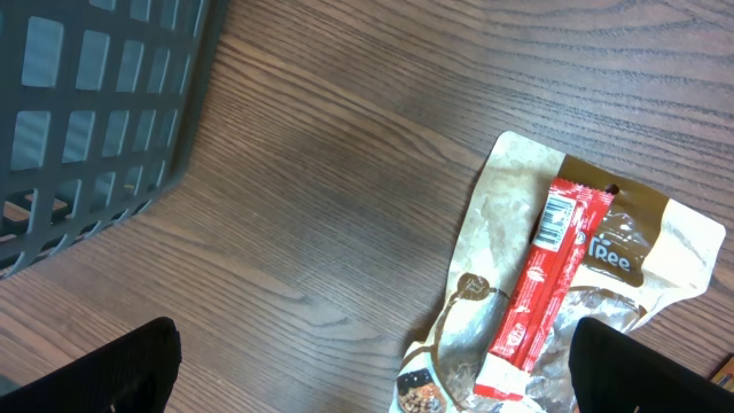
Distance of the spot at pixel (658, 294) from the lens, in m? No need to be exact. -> 0.23 m
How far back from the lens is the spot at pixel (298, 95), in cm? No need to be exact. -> 27 cm
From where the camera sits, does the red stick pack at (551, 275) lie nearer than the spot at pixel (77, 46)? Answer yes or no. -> No
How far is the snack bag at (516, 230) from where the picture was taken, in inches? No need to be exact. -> 10 in
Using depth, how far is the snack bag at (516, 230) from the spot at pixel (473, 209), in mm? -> 31 mm
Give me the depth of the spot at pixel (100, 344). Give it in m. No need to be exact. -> 0.37 m
